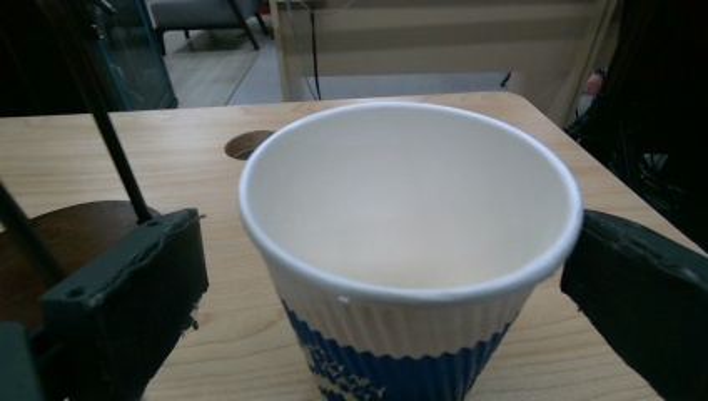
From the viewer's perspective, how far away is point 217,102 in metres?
2.055

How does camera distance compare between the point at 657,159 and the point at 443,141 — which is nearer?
the point at 443,141

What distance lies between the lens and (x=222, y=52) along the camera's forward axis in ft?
9.493

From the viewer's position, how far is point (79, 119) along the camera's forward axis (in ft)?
1.133

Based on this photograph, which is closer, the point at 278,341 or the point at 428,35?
the point at 278,341

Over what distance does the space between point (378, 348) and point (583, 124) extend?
1.332 m

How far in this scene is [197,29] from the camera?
281.9cm

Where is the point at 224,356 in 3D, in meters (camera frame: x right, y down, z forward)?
(-0.053, 0.064, 0.148)

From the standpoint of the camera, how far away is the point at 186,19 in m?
2.747

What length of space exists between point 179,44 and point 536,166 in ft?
12.124

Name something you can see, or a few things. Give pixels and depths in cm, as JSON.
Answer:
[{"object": "white paper cup", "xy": [409, 251], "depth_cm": 13.0}]

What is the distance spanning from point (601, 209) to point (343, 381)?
0.206 m

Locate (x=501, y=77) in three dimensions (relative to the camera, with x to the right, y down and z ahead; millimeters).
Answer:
(920, -756, 2234)

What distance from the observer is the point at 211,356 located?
0.148 m

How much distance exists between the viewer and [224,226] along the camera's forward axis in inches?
8.39

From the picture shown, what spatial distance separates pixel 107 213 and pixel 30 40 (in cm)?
125.5

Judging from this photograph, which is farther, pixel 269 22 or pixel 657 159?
pixel 269 22

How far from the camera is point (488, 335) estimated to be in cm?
6.5
